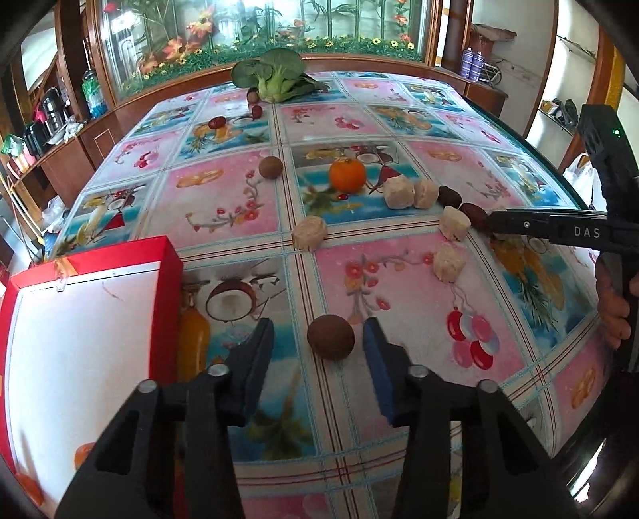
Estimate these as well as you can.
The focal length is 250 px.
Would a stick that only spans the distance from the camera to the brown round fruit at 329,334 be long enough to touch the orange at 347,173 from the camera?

no

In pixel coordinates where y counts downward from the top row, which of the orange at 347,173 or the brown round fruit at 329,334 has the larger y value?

the brown round fruit

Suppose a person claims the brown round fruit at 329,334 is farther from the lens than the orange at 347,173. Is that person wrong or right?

wrong

